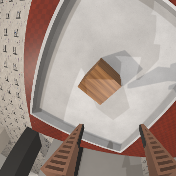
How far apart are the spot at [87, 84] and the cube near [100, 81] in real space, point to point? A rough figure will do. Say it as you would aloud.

Eighteen millimetres.

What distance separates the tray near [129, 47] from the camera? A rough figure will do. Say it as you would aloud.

One hundred fifty-four millimetres.

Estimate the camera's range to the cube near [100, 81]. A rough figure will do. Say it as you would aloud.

One hundred forty-five millimetres.

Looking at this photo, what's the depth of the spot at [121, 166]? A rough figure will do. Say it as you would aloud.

Five hundred five millimetres.

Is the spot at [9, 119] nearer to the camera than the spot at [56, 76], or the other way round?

The spot at [56, 76].

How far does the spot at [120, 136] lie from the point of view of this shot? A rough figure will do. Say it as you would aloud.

Two hundred forty-four millimetres.

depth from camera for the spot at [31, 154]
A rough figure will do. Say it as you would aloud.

One thousand three hundred sixty-one millimetres.

